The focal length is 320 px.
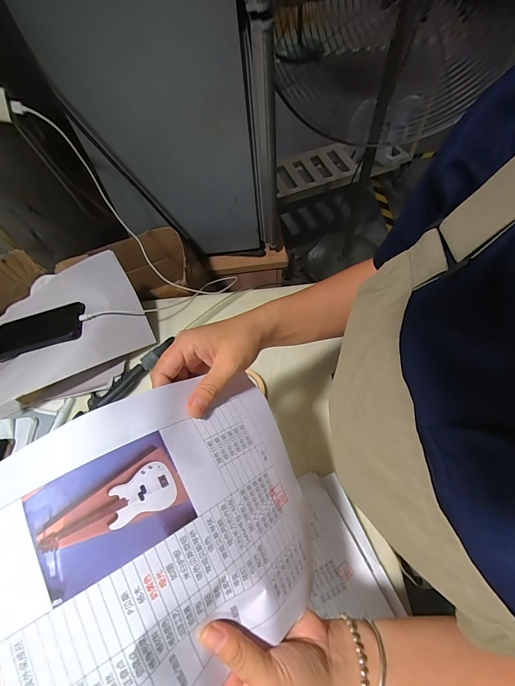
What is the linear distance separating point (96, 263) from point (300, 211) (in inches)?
50.78

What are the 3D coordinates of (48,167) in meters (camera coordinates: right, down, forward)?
(-0.423, -0.353, 0.671)

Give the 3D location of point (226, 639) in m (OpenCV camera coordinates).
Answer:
(-0.020, 0.195, 0.200)

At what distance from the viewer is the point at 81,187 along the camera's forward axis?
0.73 m

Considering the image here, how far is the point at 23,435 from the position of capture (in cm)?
50.8

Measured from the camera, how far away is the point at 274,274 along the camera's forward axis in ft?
2.96

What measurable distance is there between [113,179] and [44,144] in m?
0.12

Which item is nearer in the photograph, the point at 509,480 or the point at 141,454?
the point at 509,480

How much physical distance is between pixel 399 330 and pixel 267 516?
17.8 cm

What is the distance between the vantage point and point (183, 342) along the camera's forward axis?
273mm

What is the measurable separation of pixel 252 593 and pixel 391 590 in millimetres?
268

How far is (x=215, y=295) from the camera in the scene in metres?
0.66

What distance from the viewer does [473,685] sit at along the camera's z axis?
0.706ft

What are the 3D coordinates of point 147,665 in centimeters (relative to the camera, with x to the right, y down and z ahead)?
(-6.5, 19.0, 17.8)

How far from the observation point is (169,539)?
0.684ft

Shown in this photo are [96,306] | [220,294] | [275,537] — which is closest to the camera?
[275,537]

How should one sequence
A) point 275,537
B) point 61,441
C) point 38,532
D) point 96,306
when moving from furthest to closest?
point 96,306 → point 275,537 → point 61,441 → point 38,532

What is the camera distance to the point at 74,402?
548 millimetres

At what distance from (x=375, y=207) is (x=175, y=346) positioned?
5.015ft

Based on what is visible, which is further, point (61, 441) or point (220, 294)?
point (220, 294)

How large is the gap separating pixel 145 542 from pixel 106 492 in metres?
0.04

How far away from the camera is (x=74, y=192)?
2.412 ft

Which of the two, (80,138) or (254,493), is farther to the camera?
(80,138)
